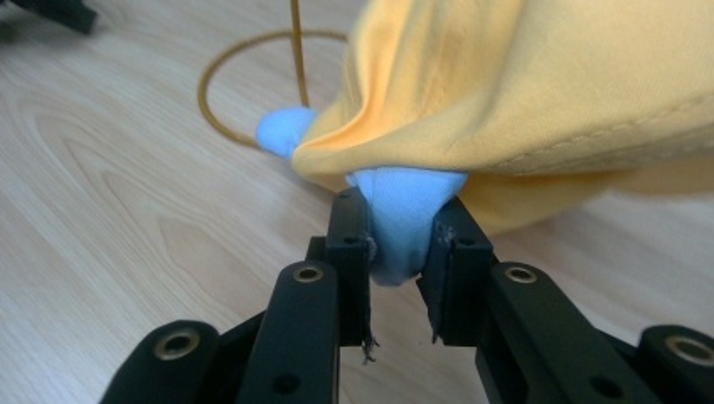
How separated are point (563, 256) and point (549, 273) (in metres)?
0.015

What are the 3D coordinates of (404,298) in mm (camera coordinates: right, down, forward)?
(24, 49, 185)

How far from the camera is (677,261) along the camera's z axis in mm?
201

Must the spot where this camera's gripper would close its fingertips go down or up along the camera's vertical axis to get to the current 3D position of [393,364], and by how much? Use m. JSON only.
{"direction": "down", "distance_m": 0.067}

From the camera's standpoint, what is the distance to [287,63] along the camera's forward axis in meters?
0.312

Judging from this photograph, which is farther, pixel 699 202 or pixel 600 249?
pixel 699 202

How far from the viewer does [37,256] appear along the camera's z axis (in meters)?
0.194

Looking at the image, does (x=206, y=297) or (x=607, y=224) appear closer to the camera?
(x=206, y=297)

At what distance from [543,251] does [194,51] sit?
1.035 ft

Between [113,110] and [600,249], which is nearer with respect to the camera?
[600,249]

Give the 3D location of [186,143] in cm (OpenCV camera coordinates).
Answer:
(-11.6, -3.9, 24.9)

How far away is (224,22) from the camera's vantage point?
35.2 centimetres

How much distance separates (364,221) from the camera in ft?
0.283

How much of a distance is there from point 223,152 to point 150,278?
94 mm

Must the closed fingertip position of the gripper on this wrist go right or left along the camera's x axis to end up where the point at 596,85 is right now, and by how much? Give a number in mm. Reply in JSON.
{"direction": "right", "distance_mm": 38}

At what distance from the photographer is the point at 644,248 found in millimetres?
206

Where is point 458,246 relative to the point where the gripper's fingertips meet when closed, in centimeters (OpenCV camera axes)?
(1.2, 0.3, -3.8)

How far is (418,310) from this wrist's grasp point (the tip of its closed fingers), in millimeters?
86

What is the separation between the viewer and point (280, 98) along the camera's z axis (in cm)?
28.1

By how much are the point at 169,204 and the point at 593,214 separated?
0.255 metres

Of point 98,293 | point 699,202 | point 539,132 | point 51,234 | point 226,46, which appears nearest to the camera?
point 539,132

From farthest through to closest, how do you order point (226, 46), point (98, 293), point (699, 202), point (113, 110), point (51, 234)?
point (226, 46)
point (113, 110)
point (699, 202)
point (51, 234)
point (98, 293)

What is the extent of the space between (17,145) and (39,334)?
0.148 m

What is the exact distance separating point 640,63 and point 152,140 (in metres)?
0.266

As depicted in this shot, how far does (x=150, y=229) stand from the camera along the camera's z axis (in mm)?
206

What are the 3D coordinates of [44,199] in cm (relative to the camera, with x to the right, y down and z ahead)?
(-18.7, -0.1, 21.8)

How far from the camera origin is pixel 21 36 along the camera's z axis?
0.328m
